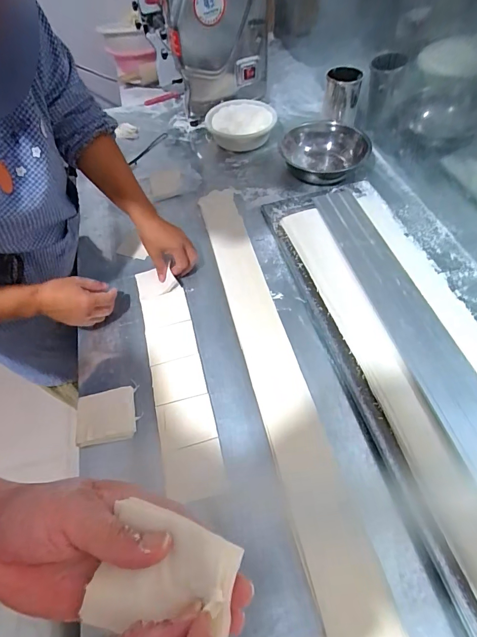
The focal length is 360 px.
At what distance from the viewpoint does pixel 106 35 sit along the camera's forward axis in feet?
4.009

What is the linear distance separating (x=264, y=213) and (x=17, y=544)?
0.765 m

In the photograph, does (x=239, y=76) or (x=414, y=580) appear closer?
(x=414, y=580)

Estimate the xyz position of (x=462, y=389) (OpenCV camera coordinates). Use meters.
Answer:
(0.335, 0.106, 0.532)

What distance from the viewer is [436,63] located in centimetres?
109.8

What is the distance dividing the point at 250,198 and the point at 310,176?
0.160 meters

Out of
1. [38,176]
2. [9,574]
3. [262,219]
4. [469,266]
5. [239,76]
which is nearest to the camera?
[9,574]

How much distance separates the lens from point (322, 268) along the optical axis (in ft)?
2.332

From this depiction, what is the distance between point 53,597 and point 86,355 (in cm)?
53.2

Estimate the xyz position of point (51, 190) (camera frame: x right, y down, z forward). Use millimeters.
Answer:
(-290, -198, 551)

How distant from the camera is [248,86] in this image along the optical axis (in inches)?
44.39

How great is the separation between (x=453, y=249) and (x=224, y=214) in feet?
1.697

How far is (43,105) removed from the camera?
564 mm

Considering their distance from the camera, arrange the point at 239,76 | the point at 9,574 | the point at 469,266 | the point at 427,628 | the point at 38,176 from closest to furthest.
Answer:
the point at 9,574 → the point at 427,628 → the point at 38,176 → the point at 469,266 → the point at 239,76

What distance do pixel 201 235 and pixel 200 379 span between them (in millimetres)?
383

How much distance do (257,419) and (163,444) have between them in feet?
0.502

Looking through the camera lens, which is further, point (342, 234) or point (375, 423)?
point (342, 234)

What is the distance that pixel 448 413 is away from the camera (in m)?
0.527

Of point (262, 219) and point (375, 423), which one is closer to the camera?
point (375, 423)

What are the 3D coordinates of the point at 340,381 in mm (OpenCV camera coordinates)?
(168, 104, 584)

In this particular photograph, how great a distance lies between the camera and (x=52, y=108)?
0.574 meters

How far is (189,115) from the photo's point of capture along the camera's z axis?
42.53 inches

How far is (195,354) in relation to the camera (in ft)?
2.088
